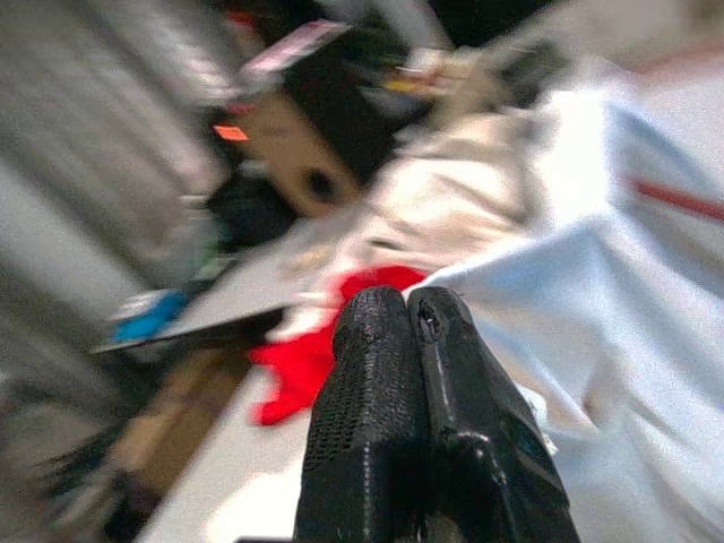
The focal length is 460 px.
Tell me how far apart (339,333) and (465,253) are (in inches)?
18.70

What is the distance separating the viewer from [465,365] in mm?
65

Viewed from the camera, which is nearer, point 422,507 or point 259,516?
point 422,507

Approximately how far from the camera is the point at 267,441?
597mm

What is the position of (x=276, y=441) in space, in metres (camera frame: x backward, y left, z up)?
(-0.584, 0.110, -0.212)

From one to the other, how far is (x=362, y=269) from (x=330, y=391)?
533 millimetres

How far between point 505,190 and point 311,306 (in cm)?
39.8

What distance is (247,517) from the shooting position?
464mm

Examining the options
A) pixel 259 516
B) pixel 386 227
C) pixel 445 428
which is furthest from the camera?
pixel 386 227

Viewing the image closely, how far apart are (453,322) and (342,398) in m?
0.023

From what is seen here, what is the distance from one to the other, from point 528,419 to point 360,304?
0.119 ft

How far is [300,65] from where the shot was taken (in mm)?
983

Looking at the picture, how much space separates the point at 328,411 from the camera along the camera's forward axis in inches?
2.54

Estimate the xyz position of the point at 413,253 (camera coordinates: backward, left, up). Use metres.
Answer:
(-0.564, -0.062, 0.026)

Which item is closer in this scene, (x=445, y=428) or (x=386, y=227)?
(x=445, y=428)

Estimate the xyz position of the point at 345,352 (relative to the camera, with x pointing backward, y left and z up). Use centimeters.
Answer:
(-7.5, 0.3, -1.3)

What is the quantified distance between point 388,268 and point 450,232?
88mm

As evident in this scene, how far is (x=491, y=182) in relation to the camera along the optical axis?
1.768 feet

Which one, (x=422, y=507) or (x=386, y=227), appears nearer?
(x=422, y=507)

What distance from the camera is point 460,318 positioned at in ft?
0.253

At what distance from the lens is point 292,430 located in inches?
22.86

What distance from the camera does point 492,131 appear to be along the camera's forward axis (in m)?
0.557

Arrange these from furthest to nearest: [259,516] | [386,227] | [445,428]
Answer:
1. [386,227]
2. [259,516]
3. [445,428]
